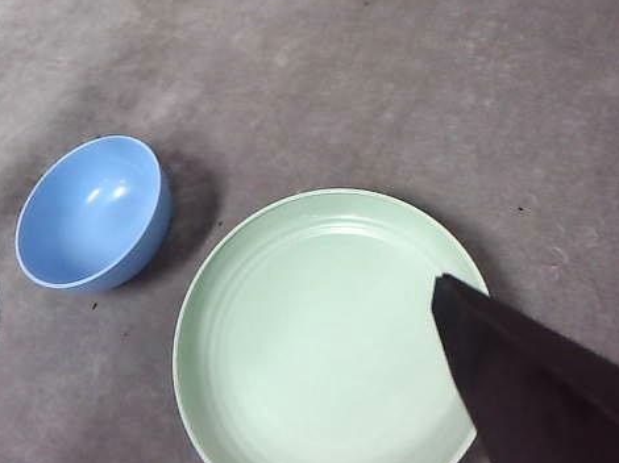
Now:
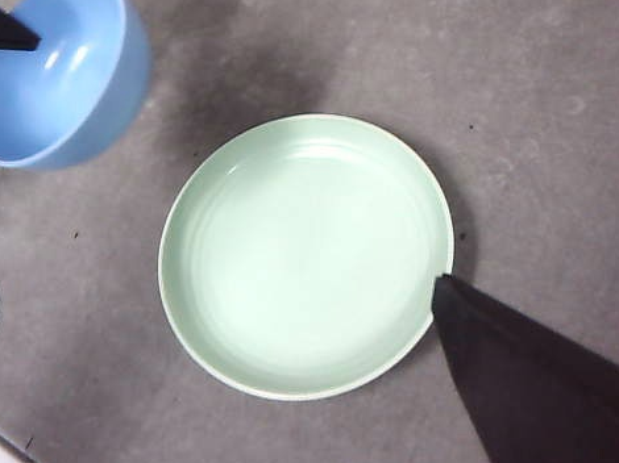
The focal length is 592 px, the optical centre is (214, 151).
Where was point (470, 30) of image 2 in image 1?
[520, 99]
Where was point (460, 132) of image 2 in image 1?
[508, 214]
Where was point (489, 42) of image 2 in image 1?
[541, 113]
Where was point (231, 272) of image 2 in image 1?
[251, 361]
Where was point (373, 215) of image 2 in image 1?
[408, 305]
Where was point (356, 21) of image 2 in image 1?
[394, 85]
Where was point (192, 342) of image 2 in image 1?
[205, 442]
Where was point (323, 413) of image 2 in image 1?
out of view
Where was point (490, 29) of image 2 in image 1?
[542, 98]
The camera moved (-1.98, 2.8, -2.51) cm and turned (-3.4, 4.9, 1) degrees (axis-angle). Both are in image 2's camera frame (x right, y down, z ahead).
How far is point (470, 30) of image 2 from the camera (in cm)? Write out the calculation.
In image 1: (520, 99)
Lens distortion: small
Corrected for the turn = (520, 99) rotated by (3.4, -4.9, -1) degrees = (459, 61)
Shift in y = 61 - 30 = 31 px
Pixels from centre = 61 - 151 = -90 px
Depth = (focal length · move down - pixels from centre · move ahead) / shift = (592 · 2.8 - (-90) · (-2.51)) / 31 = (1657.6 - 225.9) / 31 = 1431.7 / 31 = 46.2 cm
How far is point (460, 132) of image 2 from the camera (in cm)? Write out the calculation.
In image 1: (508, 214)
Lens distortion: small
Corrected for the turn = (508, 214) rotated by (3.4, -4.9, -1) degrees = (447, 172)
Shift in y = 172 - 132 = 40 px
Pixels from centre = 172 - 151 = 21 px
Depth = (focal length · move down - pixels from centre · move ahead) / shift = (592 · 2.8 - 21 · (-2.51)) / 40 = (1657.6 - (-52.71)) / 40 = 1710.31 / 40 = 42.8 cm
